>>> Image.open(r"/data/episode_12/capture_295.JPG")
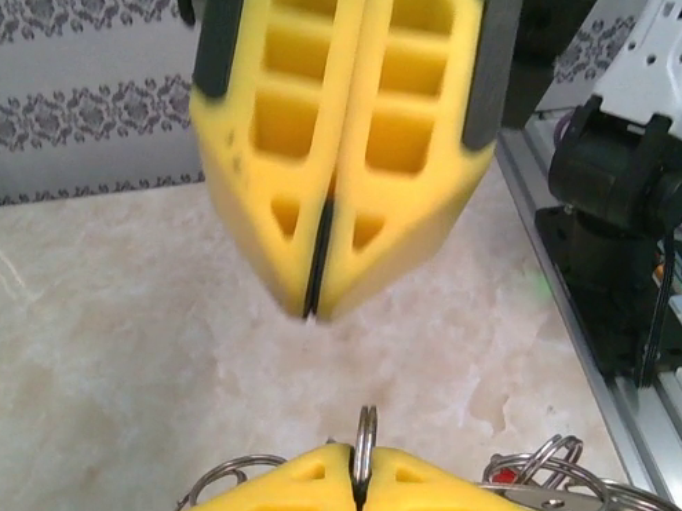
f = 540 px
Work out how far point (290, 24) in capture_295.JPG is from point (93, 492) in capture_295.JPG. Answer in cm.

I'd say 37.9 cm.

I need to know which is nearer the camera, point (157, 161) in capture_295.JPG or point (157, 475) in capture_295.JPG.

Point (157, 475) in capture_295.JPG, it seems.

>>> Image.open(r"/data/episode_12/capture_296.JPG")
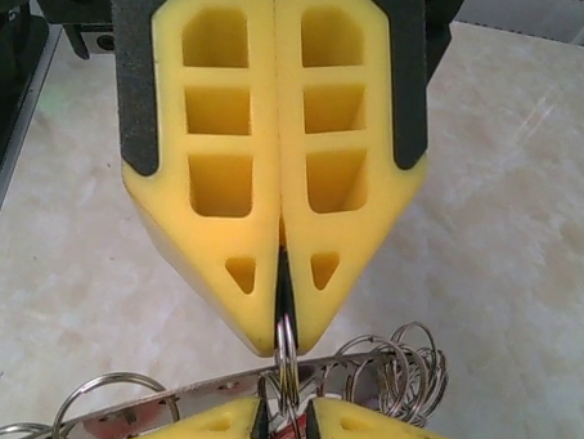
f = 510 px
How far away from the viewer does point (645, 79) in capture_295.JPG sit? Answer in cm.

Roughly 33.9 cm.

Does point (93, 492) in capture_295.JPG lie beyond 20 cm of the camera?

yes

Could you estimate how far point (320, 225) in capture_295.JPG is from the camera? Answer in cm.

Estimated at 8.9 cm.

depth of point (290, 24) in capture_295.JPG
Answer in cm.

Its depth is about 9.0 cm.

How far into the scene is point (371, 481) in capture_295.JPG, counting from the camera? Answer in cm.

7.7 cm or so.

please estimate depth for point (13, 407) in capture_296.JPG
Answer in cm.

28.7 cm from the camera.

